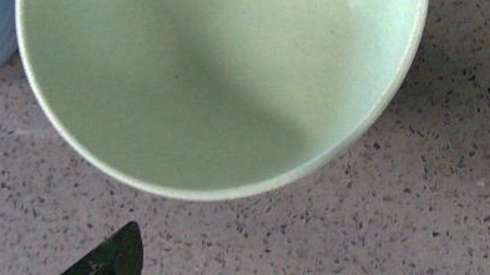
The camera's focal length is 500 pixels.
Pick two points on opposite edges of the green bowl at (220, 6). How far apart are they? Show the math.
Real span ~ 12.9 cm
Opposite edges: (16, 9), (427, 9)
Apparent span = 427 - 16 = 411 px
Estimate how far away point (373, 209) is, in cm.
19.2
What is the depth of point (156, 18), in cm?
20.8
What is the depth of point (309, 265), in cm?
19.4
